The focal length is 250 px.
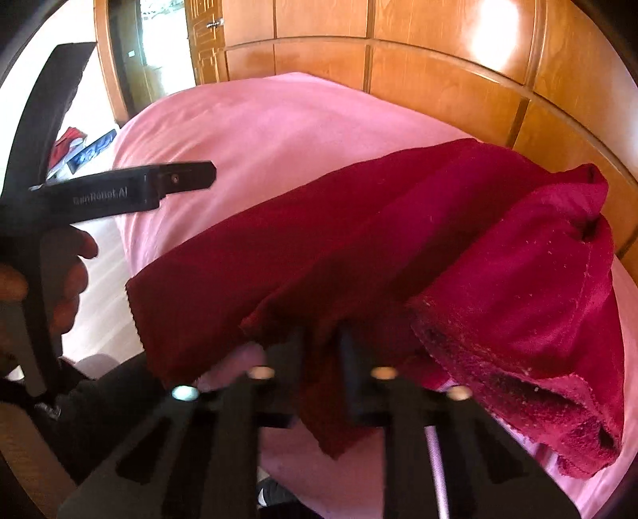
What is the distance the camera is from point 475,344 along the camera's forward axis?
88 mm

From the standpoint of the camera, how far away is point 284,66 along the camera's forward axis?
620mm

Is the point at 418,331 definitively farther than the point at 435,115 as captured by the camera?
No

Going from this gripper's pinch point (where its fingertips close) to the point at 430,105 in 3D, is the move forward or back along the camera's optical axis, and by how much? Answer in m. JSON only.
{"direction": "forward", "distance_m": 0.309}

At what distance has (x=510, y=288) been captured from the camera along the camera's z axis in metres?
0.094

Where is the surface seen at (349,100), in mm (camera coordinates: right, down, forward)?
(66, -359, 443)

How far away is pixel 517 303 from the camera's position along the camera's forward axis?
0.089m

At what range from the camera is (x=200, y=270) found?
0.411 feet

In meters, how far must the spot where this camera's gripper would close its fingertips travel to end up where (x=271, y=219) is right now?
0.071

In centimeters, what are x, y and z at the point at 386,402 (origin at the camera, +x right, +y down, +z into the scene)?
(2.0, 4.0, 6.2)

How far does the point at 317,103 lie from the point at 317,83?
0.220 meters

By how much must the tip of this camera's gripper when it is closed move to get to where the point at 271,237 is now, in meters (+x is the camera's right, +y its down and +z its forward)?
(-0.028, -0.052, 0.007)

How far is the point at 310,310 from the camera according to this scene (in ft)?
0.368

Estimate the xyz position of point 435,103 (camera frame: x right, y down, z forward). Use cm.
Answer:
(26.8, -37.4, 42.7)

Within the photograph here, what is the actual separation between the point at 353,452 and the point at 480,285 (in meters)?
0.113

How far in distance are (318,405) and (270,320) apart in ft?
0.150

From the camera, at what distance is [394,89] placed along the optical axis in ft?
1.547

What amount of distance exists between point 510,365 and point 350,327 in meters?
0.077

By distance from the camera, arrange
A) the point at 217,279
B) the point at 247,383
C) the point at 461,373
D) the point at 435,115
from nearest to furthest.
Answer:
the point at 247,383 → the point at 461,373 → the point at 217,279 → the point at 435,115

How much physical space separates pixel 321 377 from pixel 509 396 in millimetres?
94

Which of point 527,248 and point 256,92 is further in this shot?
point 256,92

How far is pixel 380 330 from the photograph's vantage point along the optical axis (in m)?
0.116

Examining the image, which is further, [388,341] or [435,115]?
[435,115]

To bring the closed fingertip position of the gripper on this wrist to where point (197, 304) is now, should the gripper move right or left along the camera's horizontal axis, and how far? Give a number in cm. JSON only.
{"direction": "left", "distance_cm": 6.5}

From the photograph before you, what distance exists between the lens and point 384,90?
1.611 ft

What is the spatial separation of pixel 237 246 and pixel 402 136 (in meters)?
0.323

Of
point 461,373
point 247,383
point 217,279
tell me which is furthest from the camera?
point 217,279
